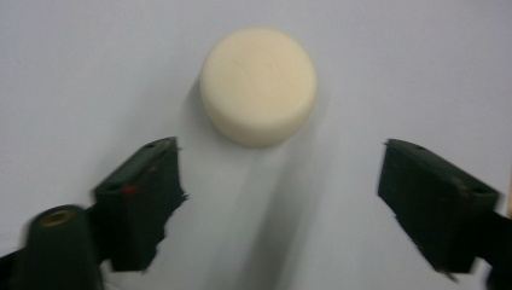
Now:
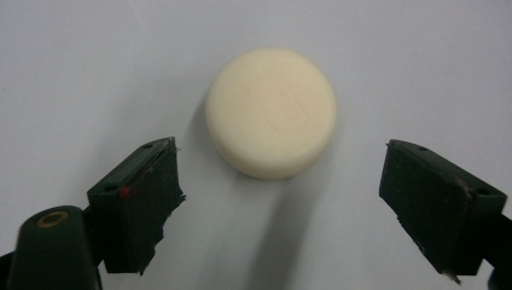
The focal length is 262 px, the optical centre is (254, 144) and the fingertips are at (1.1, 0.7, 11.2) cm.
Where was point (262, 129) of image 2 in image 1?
[249, 96]
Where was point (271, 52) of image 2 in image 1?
[261, 31]
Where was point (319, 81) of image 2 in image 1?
[303, 58]
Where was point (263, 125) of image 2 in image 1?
[251, 92]
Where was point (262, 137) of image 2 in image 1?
[249, 103]
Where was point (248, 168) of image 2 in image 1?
[240, 134]
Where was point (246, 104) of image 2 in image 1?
[237, 74]
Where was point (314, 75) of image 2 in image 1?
[299, 53]
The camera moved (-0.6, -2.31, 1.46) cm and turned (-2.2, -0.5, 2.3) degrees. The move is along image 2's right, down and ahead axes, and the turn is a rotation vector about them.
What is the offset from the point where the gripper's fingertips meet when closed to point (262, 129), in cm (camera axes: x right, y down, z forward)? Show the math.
Same point in image 1: (249, 96)
Lens distortion: small
Without the rotation = (249, 96) rotated by (2.2, 0.5, -2.3) degrees = (249, 86)
Disparity in y = 86 − 129 = -43 px
Pixels from centre = 86 − 144 = -58 px
Depth = (focal length × move down − pixels from centre × move ahead) / disparity = (262 × (-2.31) − (-58) × 1.46) / (-43) = (-605.22 − (-84.68)) / (-43) = -520.54 / (-43) = 12.1 cm
Right of the camera = (x − centre x) × depth / focal length = (262 − 254) × 12.1 / 262 = 0.4 cm
Down from the camera = (y − centre y) × depth / focal length = (129 − 144) × 12.1 / 262 = -0.7 cm
From the fingertips = (right, down, depth) − fingertips = (0.4, -0.7, 12.1) − (1.1, 0.7, 11.2) = (-0.7, -1.4, 0.9) cm
Between the fingers? maybe
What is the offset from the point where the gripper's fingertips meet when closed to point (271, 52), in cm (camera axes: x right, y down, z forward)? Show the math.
Same point in image 1: (261, 31)
Lens distortion: small
Without the rotation = (261, 31) rotated by (2.2, 0.5, -2.3) degrees = (259, 19)
Disparity in y = 19 − 52 = -33 px
Pixels from centre = 19 − 144 = -125 px
Depth = (focal length × move down − pixels from centre × move ahead) / disparity = (262 × (-2.31) − (-125) × 1.46) / (-33) = (-605.22 − (-182.5)) / (-33) = -422.72 / (-33) = 12.8 cm
Right of the camera = (x − centre x) × depth / focal length = (271 − 254) × 12.8 / 262 = 0.8 cm
Down from the camera = (y − centre y) × depth / focal length = (52 − 144) × 12.8 / 262 = -4.5 cm
From the fingertips = (right, down, depth) − fingertips = (0.8, -4.5, 12.8) − (1.1, 0.7, 11.2) = (-0.3, -5.2, 1.6) cm
Between the fingers? no
